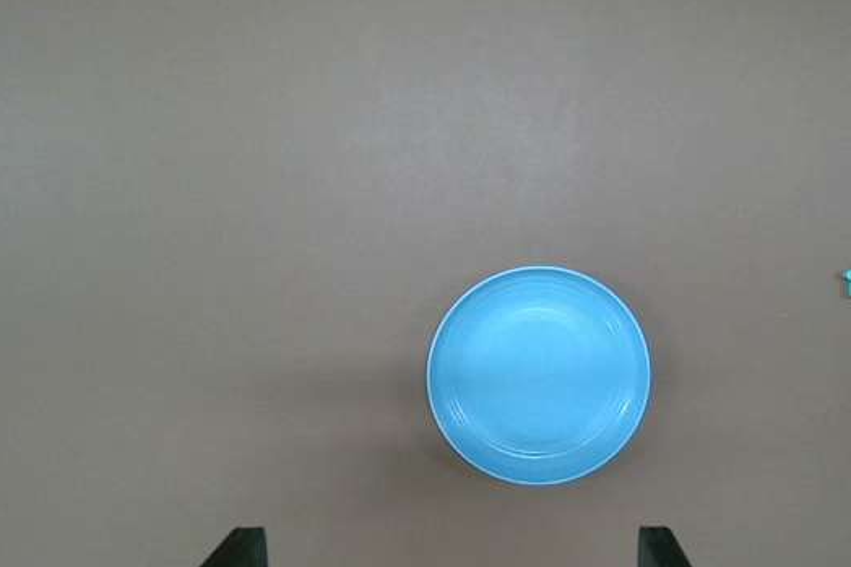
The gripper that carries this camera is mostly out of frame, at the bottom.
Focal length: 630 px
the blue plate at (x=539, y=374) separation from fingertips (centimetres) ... 41.2
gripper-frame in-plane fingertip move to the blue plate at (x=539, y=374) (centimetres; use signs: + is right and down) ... 5.1, 3.9
